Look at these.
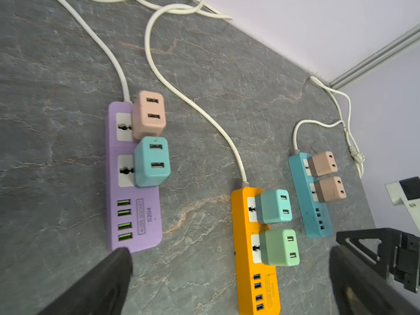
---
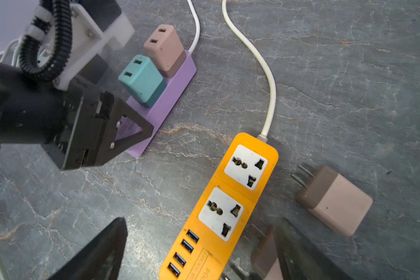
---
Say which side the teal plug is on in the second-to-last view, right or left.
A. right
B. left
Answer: A
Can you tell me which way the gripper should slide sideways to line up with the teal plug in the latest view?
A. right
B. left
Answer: B
